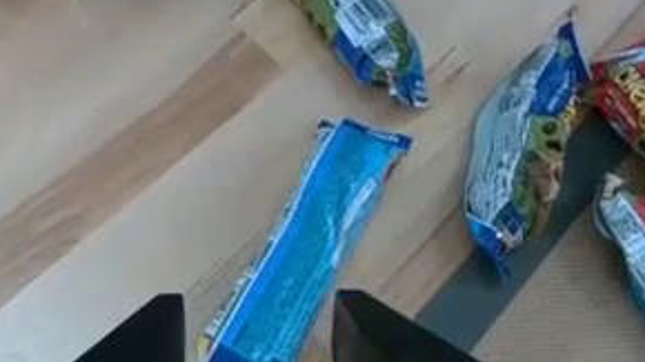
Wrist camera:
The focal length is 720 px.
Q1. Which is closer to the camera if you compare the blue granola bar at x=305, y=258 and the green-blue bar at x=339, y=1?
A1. The nearer one is the blue granola bar.

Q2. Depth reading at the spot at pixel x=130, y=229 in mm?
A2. I'd estimate 289 mm.

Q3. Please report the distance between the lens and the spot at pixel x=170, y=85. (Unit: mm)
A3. Estimated at 323 mm.

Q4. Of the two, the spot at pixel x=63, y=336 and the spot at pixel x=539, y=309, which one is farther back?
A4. My answer is the spot at pixel x=539, y=309.

